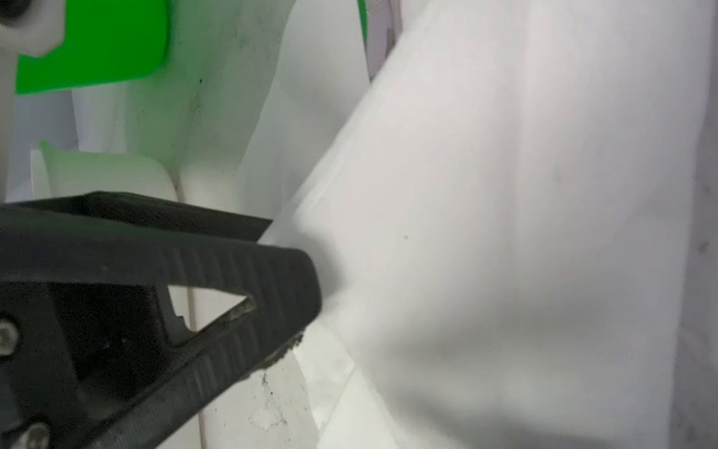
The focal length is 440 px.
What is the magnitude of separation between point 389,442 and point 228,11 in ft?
0.583

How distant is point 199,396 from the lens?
0.325 feet

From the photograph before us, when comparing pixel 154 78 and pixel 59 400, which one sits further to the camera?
pixel 154 78

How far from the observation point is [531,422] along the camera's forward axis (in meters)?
0.093

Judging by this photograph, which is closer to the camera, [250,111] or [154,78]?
[250,111]

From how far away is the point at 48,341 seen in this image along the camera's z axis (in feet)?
0.322

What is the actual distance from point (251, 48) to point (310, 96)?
51 millimetres

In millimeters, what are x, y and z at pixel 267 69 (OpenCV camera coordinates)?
(-36, -57, 176)

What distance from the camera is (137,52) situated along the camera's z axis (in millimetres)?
249

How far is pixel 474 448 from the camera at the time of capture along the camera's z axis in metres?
0.105

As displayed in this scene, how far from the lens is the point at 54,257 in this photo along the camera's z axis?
8.8cm

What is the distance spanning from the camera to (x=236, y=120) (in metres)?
0.204

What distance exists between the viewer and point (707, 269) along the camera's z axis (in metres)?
0.070

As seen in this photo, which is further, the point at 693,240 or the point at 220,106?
the point at 220,106

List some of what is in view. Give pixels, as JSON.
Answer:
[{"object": "napkin", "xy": [506, 155]}]

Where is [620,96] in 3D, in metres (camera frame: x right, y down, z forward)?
(0.043, -0.020, 0.070)

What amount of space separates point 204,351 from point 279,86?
9.8cm

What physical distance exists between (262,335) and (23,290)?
49mm
